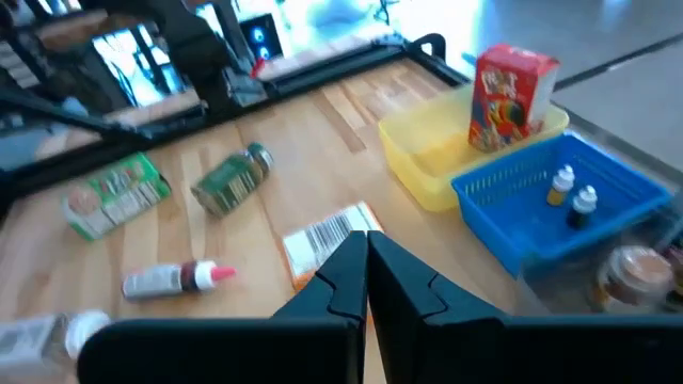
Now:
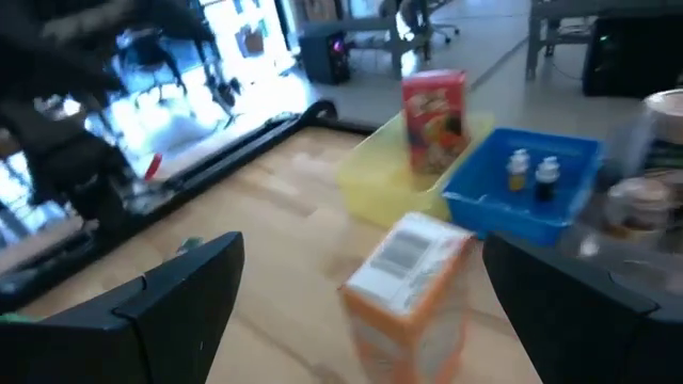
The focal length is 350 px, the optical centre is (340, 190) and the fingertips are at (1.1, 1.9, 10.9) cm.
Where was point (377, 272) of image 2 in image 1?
[304, 239]
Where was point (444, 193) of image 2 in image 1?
[452, 185]
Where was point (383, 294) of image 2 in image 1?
[294, 258]
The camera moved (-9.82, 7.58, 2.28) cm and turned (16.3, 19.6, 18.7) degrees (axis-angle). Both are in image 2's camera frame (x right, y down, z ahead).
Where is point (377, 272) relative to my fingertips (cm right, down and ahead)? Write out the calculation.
Match in image 1: (304, 239)
Lens distortion: small
With the camera's turn undone = (304, 239) rotated by (-16.3, -19.6, -18.7) degrees = (205, 391)
Disparity in x = 205 - 377 = -172 px
Pixels from centre = 205 - 340 = -135 px
Depth = (focal length * move right - pixels from centre * move ahead) / disparity = (350 * (-9.82) - (-135) * 2.28) / (-172) = (-3437 - (-307.8)) / (-172) = -3129.2 / (-172) = 18.2 cm
Right of the camera = (x - centre x) * depth / focal length = (377 - 340) * 18.2 / 350 = 1.9 cm
Down from the camera = (y - centre y) * depth / focal length = (272 - 190) * 18.2 / 350 = 4.3 cm
From the fingertips = (right, down, depth) - fingertips = (1.9, 4.3, 18.2) - (1.1, 1.9, 10.9) = (0.8, 2.4, 7.3) cm
Between the fingers? no
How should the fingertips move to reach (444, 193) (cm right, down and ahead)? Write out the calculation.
Match in image 1: (452, 185)
Lens distortion: small
With the camera's turn undone = (452, 185) rotated by (-16.3, -19.6, -18.7) degrees = (340, 268)
Disparity in x = 340 - 444 = -104 px
Pixels from centre = 340 - 340 = 0 px
Depth = (focal length * move right - pixels from centre * move ahead) / disparity = (350 * (-9.82) - 0 * 2.28) / (-104) = (-3437 - 0) / (-104) = -3437 / (-104) = 33.0 cm
Right of the camera = (x - centre x) * depth / focal length = (444 - 340) * 33.0 / 350 = 9.8 cm
Down from the camera = (y - centre y) * depth / focal length = (193 - 190) * 33.0 / 350 = 0.3 cm
From the fingertips = (right, down, depth) - fingertips = (9.8, 0.3, 33.0) - (1.1, 1.9, 10.9) = (8.7, -1.6, 22.1) cm
Between the fingers? no
